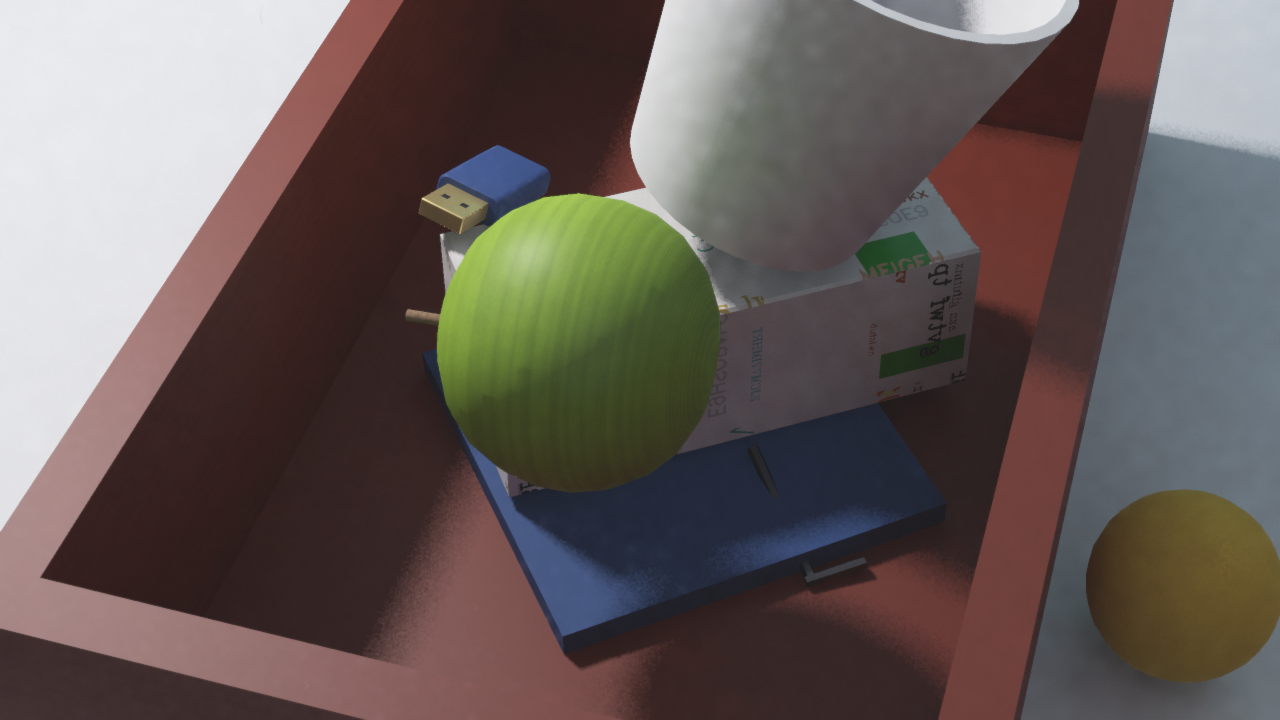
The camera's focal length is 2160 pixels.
**Question:** How far off is the ball located at (1184,585) from whoever took this picture?
(A) 0.992 m (B) 0.214 m (C) 2.138 m (D) 0.460 m
**Answer:** (D)

**Question:** Report the depth value at the USB stick located at (485,190).
(A) 0.285 m (B) 0.519 m (C) 0.157 m
**Answer:** (B)

**Question:** Let me know the depth of point (283,454).
(A) 0.531 m (B) 0.255 m (C) 1.104 m
**Answer:** (A)

**Question:** What's the spatial distance between point (229,254) and the USB stick located at (485,190)?
(A) 0.017 m (B) 0.067 m (C) 0.009 m (D) 0.034 m
**Answer:** (B)

